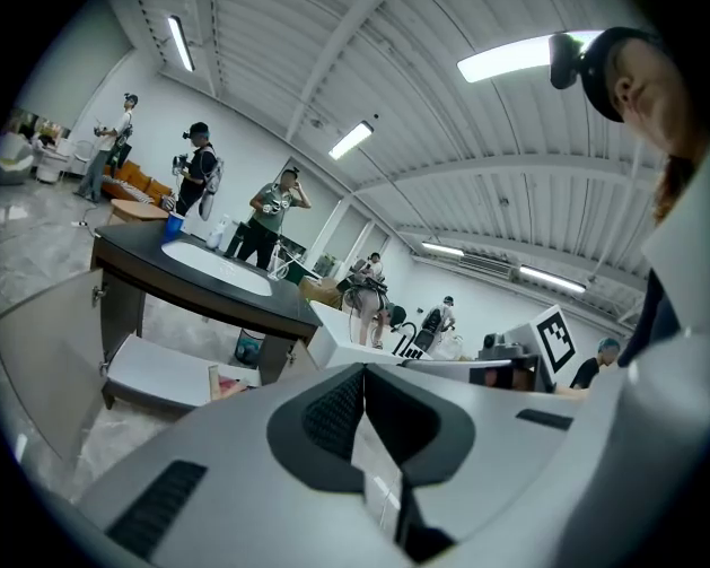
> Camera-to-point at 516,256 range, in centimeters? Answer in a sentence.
It's roughly 264 cm from the lens.
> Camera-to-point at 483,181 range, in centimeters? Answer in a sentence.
It's roughly 174 cm from the lens.
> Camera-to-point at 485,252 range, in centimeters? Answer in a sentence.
It's roughly 330 cm from the lens.
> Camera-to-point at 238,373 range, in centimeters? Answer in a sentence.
It's roughly 76 cm from the lens.
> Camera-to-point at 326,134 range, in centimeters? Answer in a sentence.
It's roughly 247 cm from the lens.
